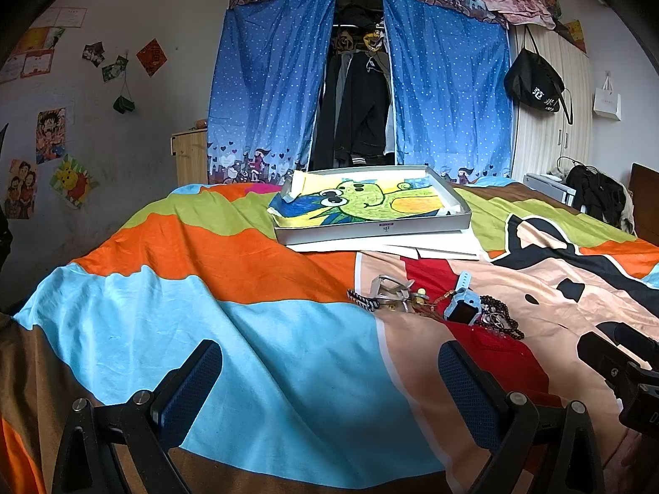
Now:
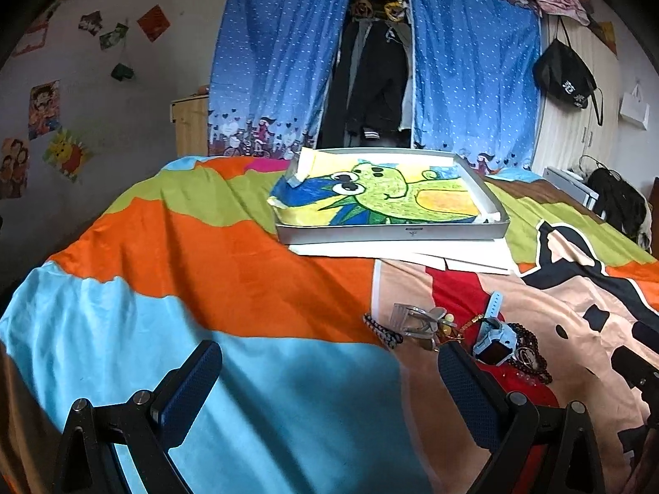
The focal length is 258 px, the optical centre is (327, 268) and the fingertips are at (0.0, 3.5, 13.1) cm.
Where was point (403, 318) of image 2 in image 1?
[377, 287]
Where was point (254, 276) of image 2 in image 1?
[258, 266]
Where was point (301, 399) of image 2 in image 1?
[296, 342]
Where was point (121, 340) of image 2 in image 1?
[150, 308]
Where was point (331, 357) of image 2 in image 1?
[320, 313]
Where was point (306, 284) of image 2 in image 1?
[301, 269]
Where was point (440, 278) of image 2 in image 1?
[413, 264]
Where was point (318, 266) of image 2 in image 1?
[311, 259]
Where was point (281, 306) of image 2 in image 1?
[280, 282]
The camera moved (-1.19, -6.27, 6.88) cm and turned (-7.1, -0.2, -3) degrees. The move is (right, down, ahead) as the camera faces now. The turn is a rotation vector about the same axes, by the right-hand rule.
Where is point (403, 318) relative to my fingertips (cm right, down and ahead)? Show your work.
In image 1: (377, 287)
Lens distortion: small
With the camera's turn undone = (377, 287) rotated by (7.1, 0.2, 3) degrees = (378, 258)
Parallax in y = 258 - 318 = -60 px
Pixels from centre = 258 - 268 = -10 px
Depth = (focal length × move down - pixels from centre × move ahead) / parallax = (258 × (-6.27) - (-10) × 6.88) / (-60) = (-1617.66 - (-68.8)) / (-60) = -1548.86 / (-60) = 25.8 cm
Right of the camera ≈ 7.9 cm
Down from the camera ≈ 5.2 cm
Offset = (right, down, depth) - fingertips = (7.9, 5.2, 25.8) - (0.0, 3.5, 13.1) = (7.9, 1.7, 12.7) cm
Between the fingers? no
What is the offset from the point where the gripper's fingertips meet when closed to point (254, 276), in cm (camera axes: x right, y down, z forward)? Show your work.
In image 1: (258, 266)
Lens distortion: small
With the camera's turn undone = (258, 266) rotated by (7.1, 0.2, 3) degrees = (259, 230)
Parallax in y = 230 - 276 = -46 px
Pixels from centre = 230 - 268 = -38 px
Depth = (focal length × move down - pixels from centre × move ahead) / parallax = (258 × (-6.27) - (-38) × 6.88) / (-46) = (-1617.66 - (-261.44)) / (-46) = -1356.22 / (-46) = 29.5 cm
Right of the camera ≈ -8.6 cm
Down from the camera ≈ 1.0 cm
Offset = (right, down, depth) - fingertips = (-8.6, 1.0, 29.5) - (0.0, 3.5, 13.1) = (-8.6, -2.5, 16.4) cm
Between the fingers? no
